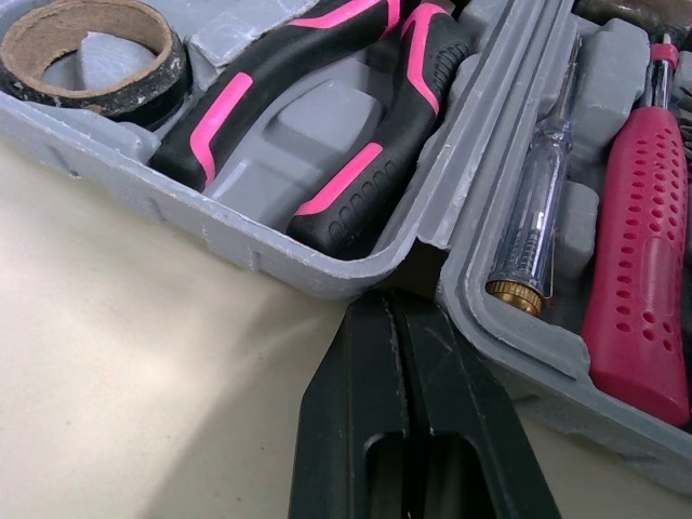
**What's the camera depth reading for the spot at pixel (248, 414), in cm?**
8.5 cm

**What's the z-distance of the spot at pixel (13, 376) from the camera, in cm?**
8.1 cm

**What's the camera-distance offset of the spot at pixel (415, 127) beyond the spot at pixel (367, 307), in cm?**
2.2 cm

**what depth is the spot at pixel (675, 154) at
(Unit: cm)**
12.1 cm

**Ranking the spot at pixel (421, 164) and the spot at pixel (35, 435) by distance from the camera, which comes out farther?**
The spot at pixel (421, 164)

